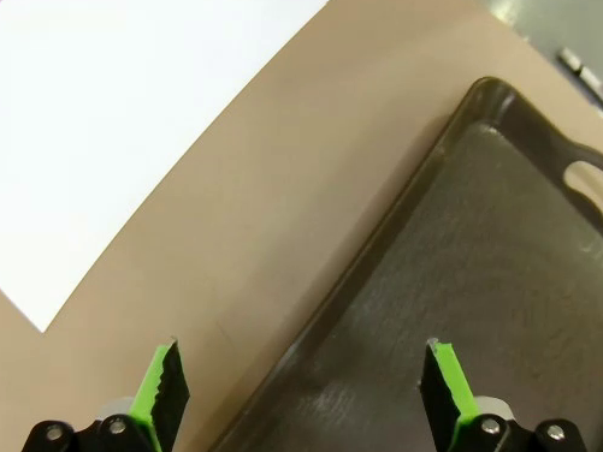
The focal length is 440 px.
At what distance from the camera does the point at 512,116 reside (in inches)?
11.16

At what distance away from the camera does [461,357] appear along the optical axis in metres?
0.26

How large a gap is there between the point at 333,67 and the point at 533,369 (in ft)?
0.83

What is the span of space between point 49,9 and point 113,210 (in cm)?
17.3

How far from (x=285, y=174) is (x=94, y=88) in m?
0.14

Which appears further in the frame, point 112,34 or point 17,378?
point 112,34

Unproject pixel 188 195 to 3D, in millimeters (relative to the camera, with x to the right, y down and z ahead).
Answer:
(-68, -18, 255)

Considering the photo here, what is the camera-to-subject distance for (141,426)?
9.4cm

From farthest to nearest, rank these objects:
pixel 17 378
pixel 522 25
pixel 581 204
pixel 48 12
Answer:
pixel 522 25
pixel 581 204
pixel 48 12
pixel 17 378

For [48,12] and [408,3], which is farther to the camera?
[408,3]

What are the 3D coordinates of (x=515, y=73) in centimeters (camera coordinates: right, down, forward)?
(17.2, -12.3, 30.7)

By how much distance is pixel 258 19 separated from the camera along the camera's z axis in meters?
0.28

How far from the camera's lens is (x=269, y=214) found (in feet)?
0.85

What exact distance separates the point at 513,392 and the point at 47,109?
0.37 m

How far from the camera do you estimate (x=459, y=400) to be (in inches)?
4.00

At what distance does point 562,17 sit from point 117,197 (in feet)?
6.11

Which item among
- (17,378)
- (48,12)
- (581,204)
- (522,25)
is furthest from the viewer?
(522,25)

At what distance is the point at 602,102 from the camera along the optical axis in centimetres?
138.0

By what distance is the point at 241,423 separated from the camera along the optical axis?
21.0 centimetres

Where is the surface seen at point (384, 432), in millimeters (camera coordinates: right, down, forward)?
(51, 127, 245)

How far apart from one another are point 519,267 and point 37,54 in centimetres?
37.2

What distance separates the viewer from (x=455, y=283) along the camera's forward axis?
10.54 inches
